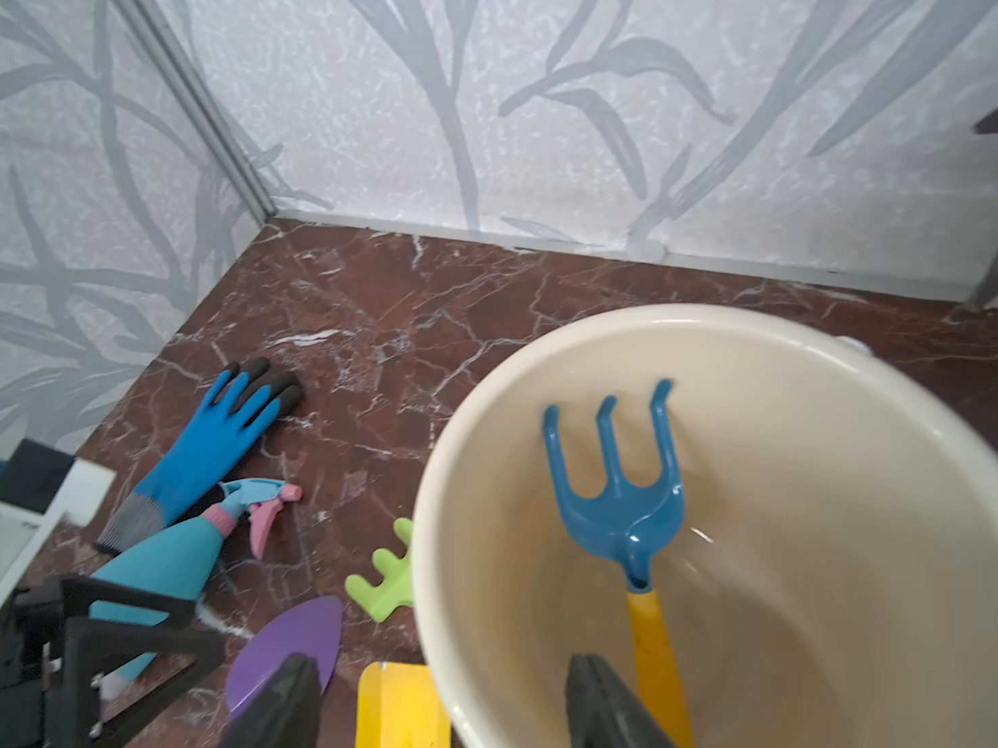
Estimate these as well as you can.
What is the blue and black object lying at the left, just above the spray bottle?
A work glove
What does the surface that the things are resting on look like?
Dark reddish-brown marble with white veins
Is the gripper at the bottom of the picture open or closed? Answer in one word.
Open
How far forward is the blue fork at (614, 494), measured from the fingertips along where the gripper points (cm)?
15.5 cm
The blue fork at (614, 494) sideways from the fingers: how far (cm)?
right: 9.9 cm
